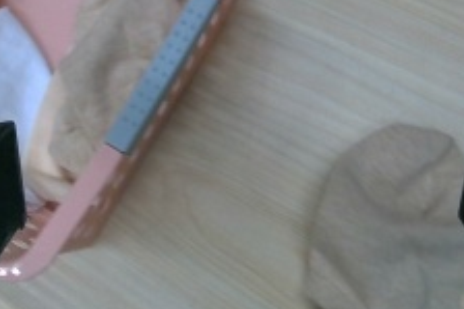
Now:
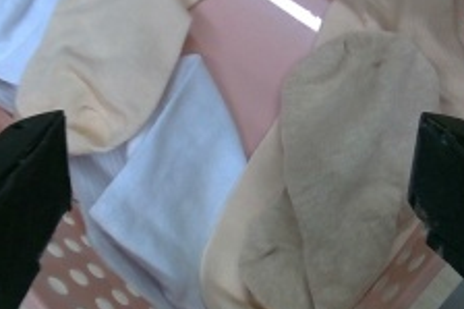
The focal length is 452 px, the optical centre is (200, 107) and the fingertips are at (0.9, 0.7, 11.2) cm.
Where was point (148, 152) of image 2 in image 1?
out of view
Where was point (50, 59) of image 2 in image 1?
out of view
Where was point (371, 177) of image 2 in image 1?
[124, 53]
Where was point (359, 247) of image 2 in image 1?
[122, 105]
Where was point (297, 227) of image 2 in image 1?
[86, 107]
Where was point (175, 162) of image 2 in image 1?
out of view
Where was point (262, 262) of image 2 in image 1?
[63, 139]
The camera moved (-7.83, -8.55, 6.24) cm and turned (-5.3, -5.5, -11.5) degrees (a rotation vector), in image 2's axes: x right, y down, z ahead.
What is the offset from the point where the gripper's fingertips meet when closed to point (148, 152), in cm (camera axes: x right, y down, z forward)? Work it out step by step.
In image 1: out of view, so can't triangulate
Depth ≈ 20.0 cm
Right of the camera = (x - centre x) · depth / focal length = (148 - 200) · 20.0 / 452 = -2.3 cm
Down from the camera = (y - centre y) · depth / focal length = (152 - 107) · 20.0 / 452 = 2.0 cm
Offset = (right, down, depth) - fingertips = (-2.3, 2.0, 20.0) - (0.9, 0.7, 11.2) = (-3.2, 1.3, 8.8) cm
If I closed now, would that point be between the fingertips? no
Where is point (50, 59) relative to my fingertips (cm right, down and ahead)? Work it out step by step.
In image 1: out of view, so can't triangulate
Depth ≈ 23.0 cm
Right of the camera = (x - centre x) · depth / focal length = (50 - 200) · 23.0 / 452 = -7.6 cm
Down from the camera = (y - centre y) · depth / focal length = (59 - 107) · 23.0 / 452 = -2.4 cm
Offset = (right, down, depth) - fingertips = (-7.6, -2.4, 23.0) - (0.9, 0.7, 11.2) = (-8.5, -3.1, 11.8) cm
If I closed now, would that point be between the fingertips? no
